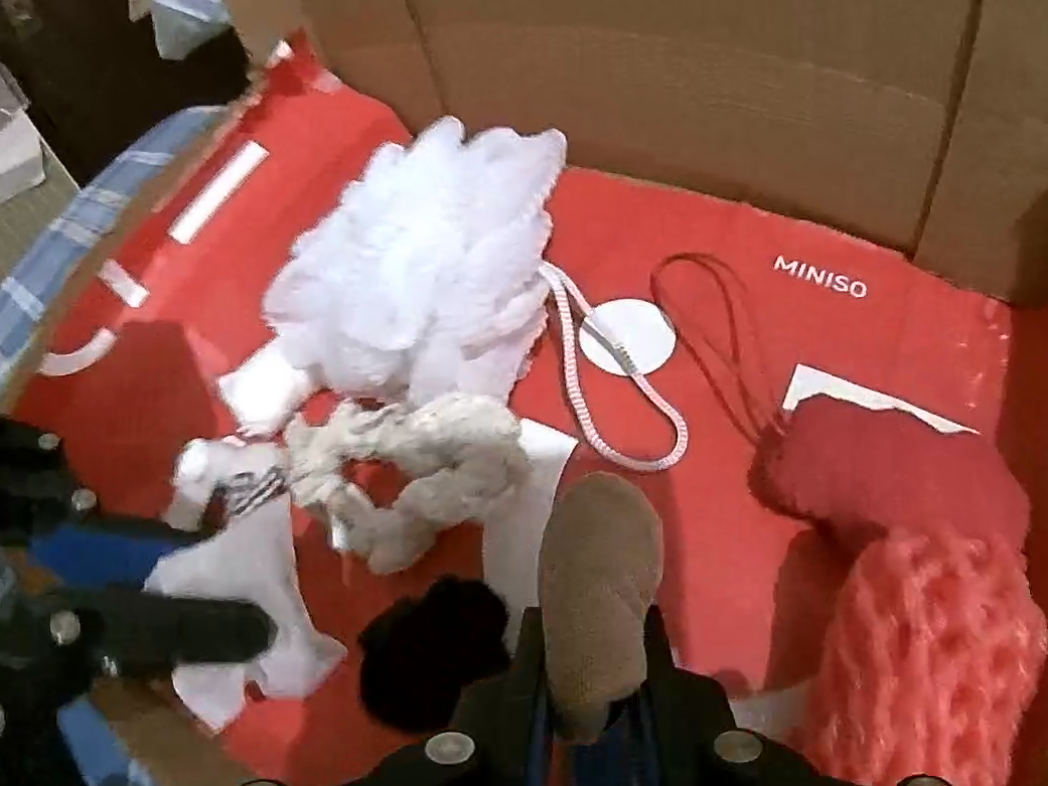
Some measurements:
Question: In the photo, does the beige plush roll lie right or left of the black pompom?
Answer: right

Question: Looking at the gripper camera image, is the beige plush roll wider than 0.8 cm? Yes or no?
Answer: yes

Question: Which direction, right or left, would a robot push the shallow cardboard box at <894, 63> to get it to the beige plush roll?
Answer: left

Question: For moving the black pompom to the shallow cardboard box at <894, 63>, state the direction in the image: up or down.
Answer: up

